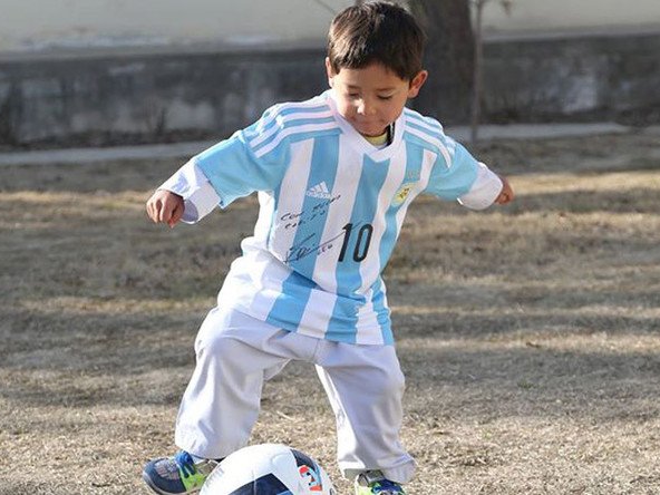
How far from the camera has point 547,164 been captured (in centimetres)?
1972

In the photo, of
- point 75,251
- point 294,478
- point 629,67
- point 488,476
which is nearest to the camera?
point 294,478

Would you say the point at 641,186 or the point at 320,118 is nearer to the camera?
the point at 320,118

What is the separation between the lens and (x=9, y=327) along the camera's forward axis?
12.5 meters

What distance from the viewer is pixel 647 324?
12.0 meters

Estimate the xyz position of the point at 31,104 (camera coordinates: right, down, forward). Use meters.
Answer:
(-2.24, -1.08, 21.78)

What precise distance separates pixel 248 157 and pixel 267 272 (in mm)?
403

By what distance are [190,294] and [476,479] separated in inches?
207

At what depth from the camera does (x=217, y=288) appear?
44.9 ft

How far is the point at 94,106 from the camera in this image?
71.9 feet

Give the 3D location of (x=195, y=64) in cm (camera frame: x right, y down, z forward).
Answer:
(-102, -139, 2199)

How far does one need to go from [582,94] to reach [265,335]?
16.3m

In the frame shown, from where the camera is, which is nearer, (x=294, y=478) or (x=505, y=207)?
(x=294, y=478)

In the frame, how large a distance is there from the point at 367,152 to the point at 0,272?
25.4ft

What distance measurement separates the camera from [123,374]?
1098 centimetres

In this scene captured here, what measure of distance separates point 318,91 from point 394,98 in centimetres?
1543

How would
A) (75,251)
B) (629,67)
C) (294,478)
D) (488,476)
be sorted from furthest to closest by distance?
(629,67), (75,251), (488,476), (294,478)

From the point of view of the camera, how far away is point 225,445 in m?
7.19

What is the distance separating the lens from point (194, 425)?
7.20 meters

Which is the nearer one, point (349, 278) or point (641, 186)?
point (349, 278)

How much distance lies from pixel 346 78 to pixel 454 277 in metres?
7.27

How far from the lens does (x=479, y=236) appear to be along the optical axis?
15.6 metres

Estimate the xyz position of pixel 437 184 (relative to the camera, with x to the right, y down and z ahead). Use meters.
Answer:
(0.28, -0.16, 7.54)
